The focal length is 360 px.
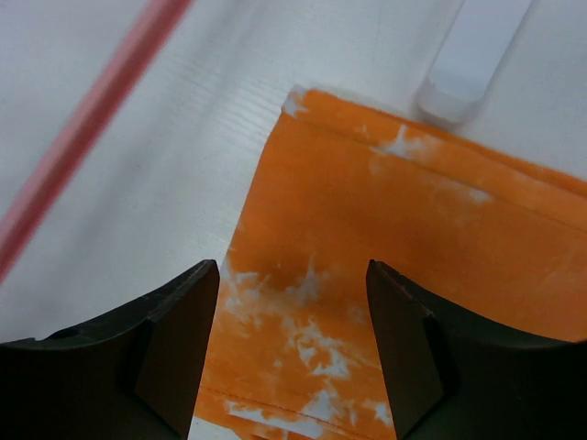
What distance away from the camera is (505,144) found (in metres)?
0.199

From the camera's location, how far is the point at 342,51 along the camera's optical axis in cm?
20.7

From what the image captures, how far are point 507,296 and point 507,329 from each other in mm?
130

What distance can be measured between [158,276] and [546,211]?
22.8 cm

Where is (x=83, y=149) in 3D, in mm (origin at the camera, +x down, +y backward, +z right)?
(-46, -238, -137)

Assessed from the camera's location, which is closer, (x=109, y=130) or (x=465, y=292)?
(x=465, y=292)

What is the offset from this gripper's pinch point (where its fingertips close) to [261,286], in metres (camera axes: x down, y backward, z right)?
(0.018, -0.058, -0.016)

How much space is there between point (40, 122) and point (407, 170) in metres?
0.239

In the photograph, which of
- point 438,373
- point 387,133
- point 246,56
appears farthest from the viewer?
point 246,56

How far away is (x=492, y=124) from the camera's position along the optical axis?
0.199 metres

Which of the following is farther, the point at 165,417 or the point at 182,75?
the point at 182,75

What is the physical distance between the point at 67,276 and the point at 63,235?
0.096 ft

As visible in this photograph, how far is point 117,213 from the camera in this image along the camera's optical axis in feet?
0.786

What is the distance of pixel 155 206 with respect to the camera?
0.771 feet

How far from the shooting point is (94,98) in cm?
23.3

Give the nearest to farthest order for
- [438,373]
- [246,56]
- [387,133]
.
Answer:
[438,373] < [387,133] < [246,56]

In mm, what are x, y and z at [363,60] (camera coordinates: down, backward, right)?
(-91, -206, 42)

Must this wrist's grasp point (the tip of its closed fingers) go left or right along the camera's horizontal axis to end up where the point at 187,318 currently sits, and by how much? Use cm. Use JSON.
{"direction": "left", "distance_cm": 3.1}

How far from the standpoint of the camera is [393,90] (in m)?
0.205

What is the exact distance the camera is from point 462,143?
180mm

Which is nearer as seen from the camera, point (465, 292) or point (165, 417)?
point (165, 417)

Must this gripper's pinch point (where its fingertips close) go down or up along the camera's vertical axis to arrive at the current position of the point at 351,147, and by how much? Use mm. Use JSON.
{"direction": "up", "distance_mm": 57}

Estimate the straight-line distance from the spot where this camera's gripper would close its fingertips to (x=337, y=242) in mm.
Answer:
54

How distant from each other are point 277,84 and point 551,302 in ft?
0.626

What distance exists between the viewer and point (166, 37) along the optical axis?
222 millimetres

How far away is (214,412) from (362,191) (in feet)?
0.518

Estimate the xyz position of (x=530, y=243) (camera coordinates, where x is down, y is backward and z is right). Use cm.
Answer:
(1.3, -18.2, 12.3)
